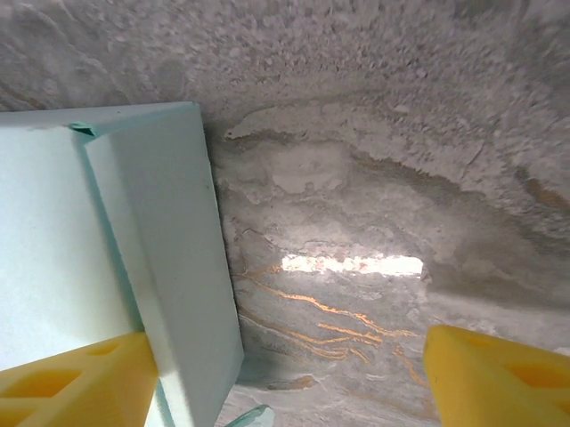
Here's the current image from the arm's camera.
Query: What's the distance from my viewpoint to the point at (434, 100), in mm? Roughly is fine.
Result: 86
Query: Quick one: depth of the point at (273, 111), in mm? Roughly is fine.
Result: 100
Query: Is the point at (513, 32) more in the foreground than the point at (138, 83)?
Result: Yes.
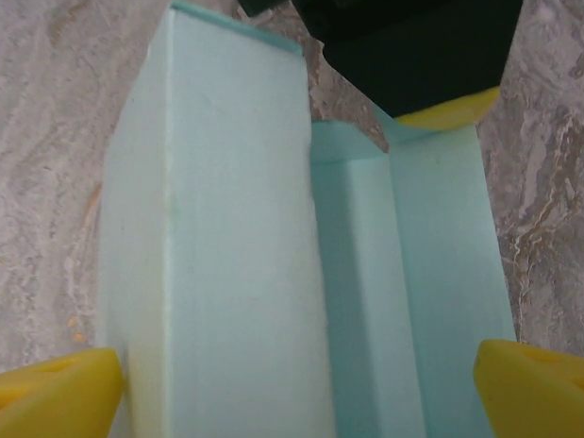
Query: What's the distance from my viewpoint to the point at (16, 85), in mm? Roughly is fine.
Result: 178
Query: Quick one: depth of the point at (382, 363), in mm? Roughly is fine.
Result: 158
Query: Is the point at (247, 299) more in the foreground than the point at (101, 137)?
Result: Yes.
